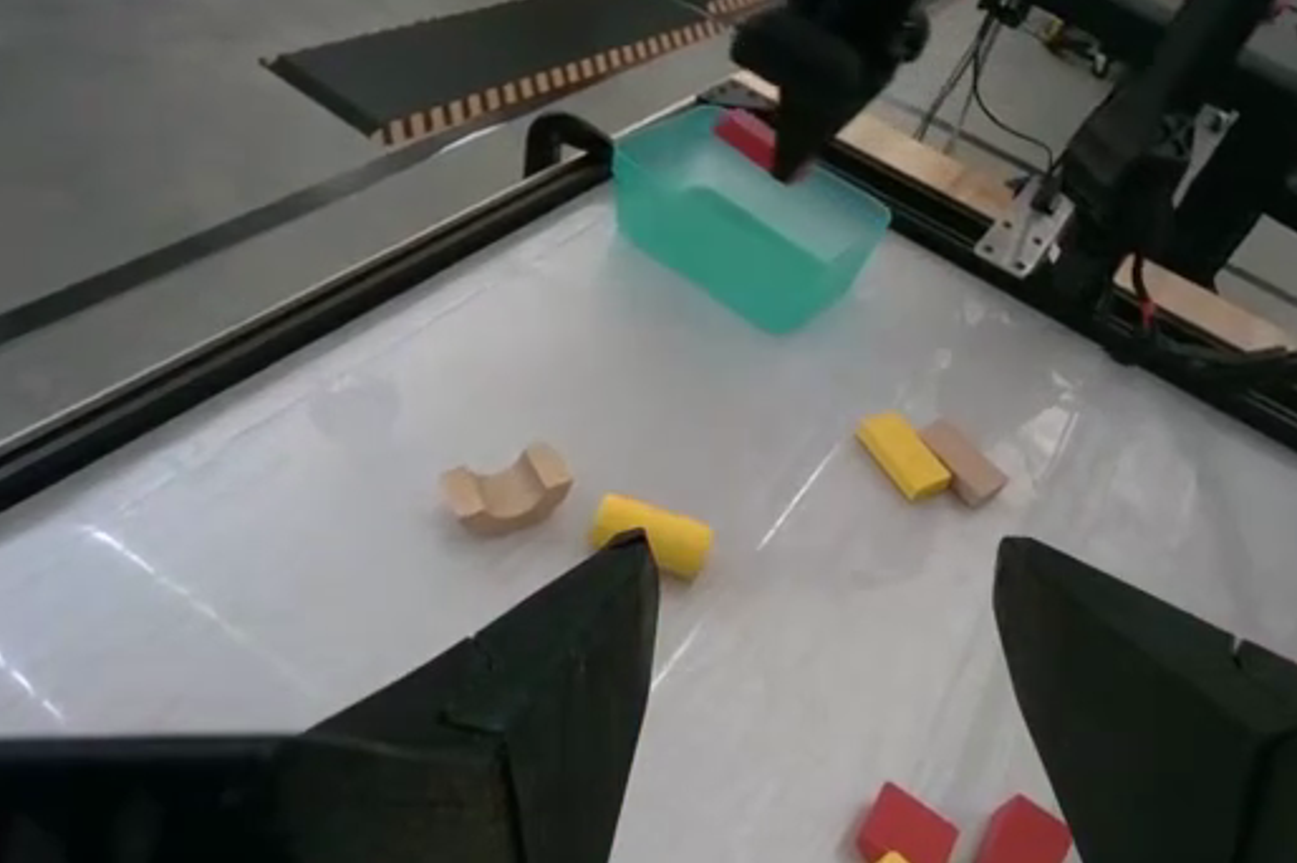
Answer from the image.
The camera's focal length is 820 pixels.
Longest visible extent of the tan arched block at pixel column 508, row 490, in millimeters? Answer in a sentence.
Physically, the tan arched block at pixel column 508, row 490 is about 61 millimeters in length.
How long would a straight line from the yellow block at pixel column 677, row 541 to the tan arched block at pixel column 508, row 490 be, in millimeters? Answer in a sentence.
The 3D distance between the yellow block at pixel column 677, row 541 and the tan arched block at pixel column 508, row 490 comes to 94 millimeters.
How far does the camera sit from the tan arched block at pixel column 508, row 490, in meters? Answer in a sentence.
The tan arched block at pixel column 508, row 490 has a depth from the camera of 0.428 meters.
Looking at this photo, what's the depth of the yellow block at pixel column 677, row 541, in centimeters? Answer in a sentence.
The yellow block at pixel column 677, row 541 appears at a camera distance of 41.6 centimeters.
